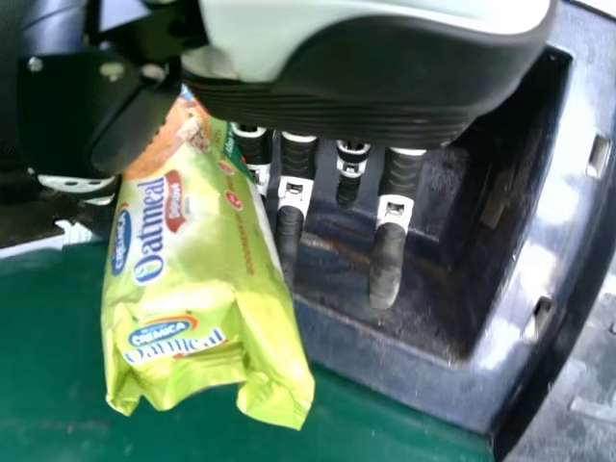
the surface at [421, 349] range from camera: 18.4 cm
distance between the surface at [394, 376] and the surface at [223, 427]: 9.8 cm
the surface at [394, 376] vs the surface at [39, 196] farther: the surface at [39, 196]
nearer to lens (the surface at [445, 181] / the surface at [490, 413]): the surface at [490, 413]
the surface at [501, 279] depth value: 16.8 cm
